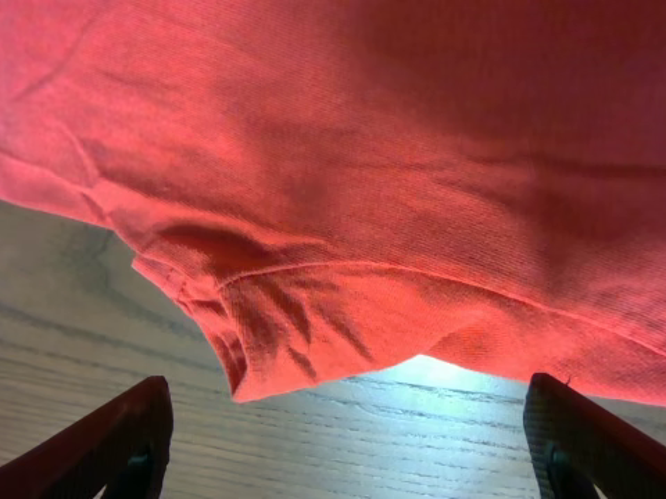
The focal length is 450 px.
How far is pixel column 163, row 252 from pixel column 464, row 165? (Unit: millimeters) 91 mm
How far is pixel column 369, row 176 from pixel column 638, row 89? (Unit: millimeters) 67 mm
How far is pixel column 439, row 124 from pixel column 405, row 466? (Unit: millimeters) 125 mm
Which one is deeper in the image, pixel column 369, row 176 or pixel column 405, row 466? Pixel column 405, row 466
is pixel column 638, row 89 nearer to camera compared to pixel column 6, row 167 Yes
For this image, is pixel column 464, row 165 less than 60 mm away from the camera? No
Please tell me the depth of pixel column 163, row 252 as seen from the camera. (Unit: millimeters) 138 mm
